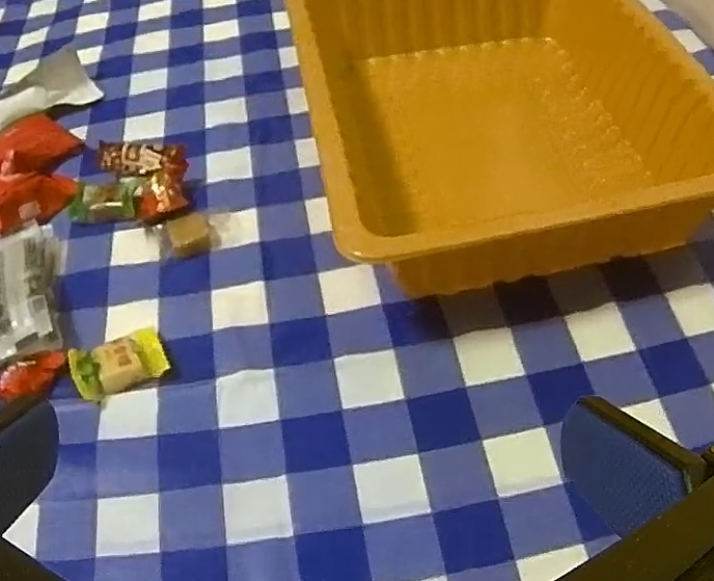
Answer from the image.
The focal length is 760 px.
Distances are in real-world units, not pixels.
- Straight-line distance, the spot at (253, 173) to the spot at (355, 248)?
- 16 centimeters.
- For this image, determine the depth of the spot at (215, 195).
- 44 centimeters.
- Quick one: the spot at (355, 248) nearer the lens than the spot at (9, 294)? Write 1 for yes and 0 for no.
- 1
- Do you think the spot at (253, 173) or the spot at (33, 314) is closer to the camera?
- The spot at (33, 314).
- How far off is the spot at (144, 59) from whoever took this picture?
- 54 centimeters.
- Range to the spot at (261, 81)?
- 51 centimeters.
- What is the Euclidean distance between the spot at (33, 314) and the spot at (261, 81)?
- 24 centimeters.
